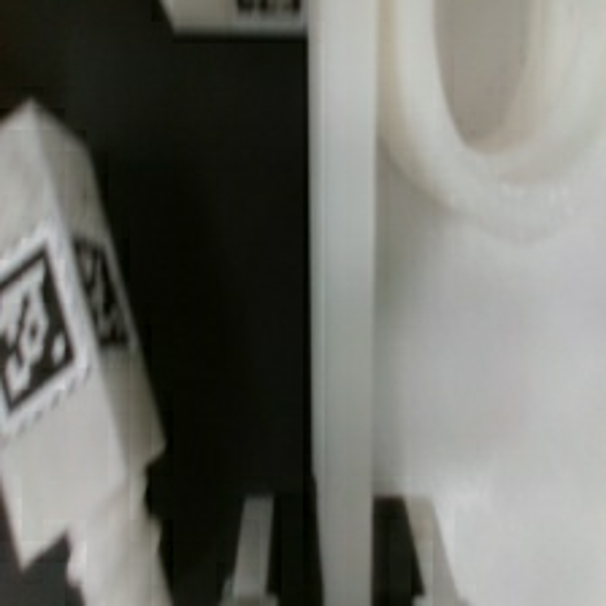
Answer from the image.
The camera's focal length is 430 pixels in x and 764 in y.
(1) Given the round corner socket seen at (501,109) and the spot at pixel (296,82), return the one farther from the camera.
(A) the round corner socket seen at (501,109)
(B) the spot at pixel (296,82)
Solution: B
(2) How much distance separates the camera from the spot at pixel (507,577)?
(A) 0.106 m
(B) 0.060 m
Solution: A
(3) What depth does the camera see the spot at pixel (52,144) at?
(A) 0.064 m
(B) 0.121 m
(C) 0.226 m
Solution: B
(4) Can you estimate how far the round corner socket seen at (501,109) is from the spot at pixel (52,144)?
(A) 0.072 m
(B) 0.044 m
(C) 0.118 m
Solution: C
(5) closer to camera: the spot at pixel (225,150) or the spot at pixel (31,112)?
(A) the spot at pixel (31,112)
(B) the spot at pixel (225,150)
Solution: A
(6) the depth at the spot at pixel (266,131)?
(A) 0.465 m
(B) 0.259 m
(C) 0.144 m
(D) 0.836 m
Solution: C
(7) The spot at pixel (220,147) — depth?
(A) 0.228 m
(B) 0.143 m
Solution: B
(8) Determine the distance from the spot at pixel (225,150) to the spot at pixel (220,147).
Solution: 0.002 m
